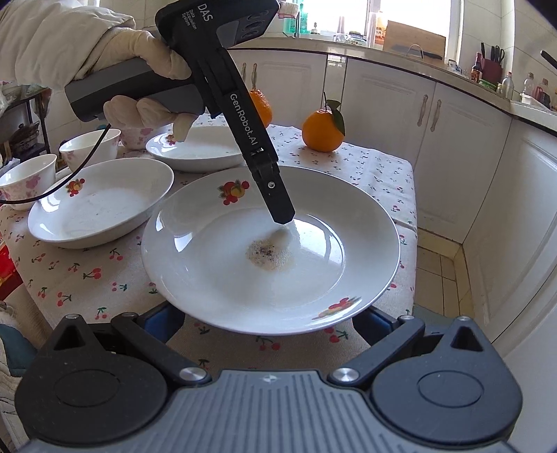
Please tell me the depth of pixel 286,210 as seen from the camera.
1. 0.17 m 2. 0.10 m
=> 1.
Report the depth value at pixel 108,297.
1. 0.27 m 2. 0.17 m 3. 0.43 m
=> 2.
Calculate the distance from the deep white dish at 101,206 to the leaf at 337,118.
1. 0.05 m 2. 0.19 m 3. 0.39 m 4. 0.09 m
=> 3.
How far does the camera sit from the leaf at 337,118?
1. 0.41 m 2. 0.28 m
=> 1.
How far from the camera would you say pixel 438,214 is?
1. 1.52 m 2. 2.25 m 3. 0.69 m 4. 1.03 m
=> 4.
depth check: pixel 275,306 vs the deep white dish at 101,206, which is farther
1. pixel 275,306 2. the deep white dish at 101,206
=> 2.
